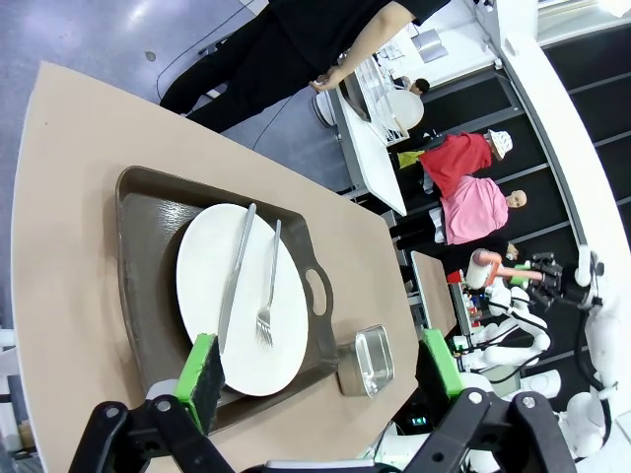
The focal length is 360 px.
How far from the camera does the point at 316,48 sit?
3.419 ft

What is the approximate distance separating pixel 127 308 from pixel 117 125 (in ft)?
0.706

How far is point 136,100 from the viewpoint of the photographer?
40.1 centimetres

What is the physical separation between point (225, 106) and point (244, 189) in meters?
0.828

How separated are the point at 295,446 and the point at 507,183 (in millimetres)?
3908

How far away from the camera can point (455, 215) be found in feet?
8.178

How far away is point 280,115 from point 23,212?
263.2cm

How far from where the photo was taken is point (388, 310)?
1.003 metres

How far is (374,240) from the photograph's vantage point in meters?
1.084

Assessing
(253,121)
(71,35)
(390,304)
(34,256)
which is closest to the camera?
(34,256)

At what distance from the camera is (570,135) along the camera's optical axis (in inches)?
121.73

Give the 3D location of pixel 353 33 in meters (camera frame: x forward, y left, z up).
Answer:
(1.005, -0.124, 0.666)

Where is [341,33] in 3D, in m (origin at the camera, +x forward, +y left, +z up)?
(1.002, -0.085, 0.663)

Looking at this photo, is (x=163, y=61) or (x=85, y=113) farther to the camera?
(x=163, y=61)

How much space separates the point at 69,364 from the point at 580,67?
4.800 m

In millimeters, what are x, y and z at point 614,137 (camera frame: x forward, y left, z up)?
(2808, -3294, 1148)

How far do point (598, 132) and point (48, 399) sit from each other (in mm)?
4499

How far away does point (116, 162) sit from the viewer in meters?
0.352

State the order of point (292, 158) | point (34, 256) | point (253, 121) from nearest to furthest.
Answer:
point (34, 256)
point (253, 121)
point (292, 158)

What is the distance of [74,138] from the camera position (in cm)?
30.5

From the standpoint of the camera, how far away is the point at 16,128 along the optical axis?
3.008 feet

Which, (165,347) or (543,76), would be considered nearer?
(165,347)
